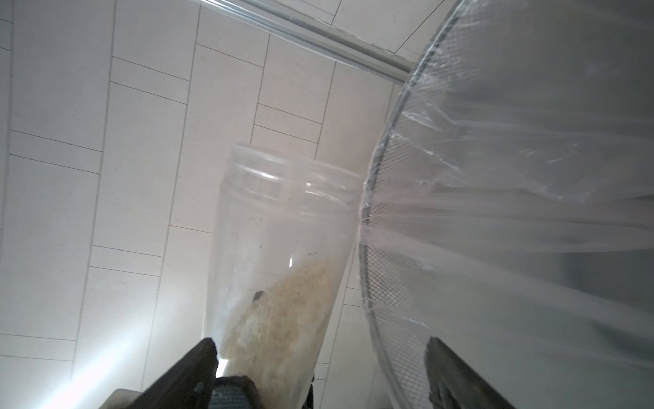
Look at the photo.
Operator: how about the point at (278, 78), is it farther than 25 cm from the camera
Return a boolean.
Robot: True
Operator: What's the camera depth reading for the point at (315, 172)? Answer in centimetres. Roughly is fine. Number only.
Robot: 47
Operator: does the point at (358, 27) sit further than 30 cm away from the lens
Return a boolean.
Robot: True
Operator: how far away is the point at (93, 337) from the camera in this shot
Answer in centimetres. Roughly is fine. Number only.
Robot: 45
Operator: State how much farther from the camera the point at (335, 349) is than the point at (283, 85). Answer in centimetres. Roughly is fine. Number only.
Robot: 9
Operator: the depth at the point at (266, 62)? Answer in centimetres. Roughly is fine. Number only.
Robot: 44
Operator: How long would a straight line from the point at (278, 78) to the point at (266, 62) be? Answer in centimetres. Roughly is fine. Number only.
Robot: 3
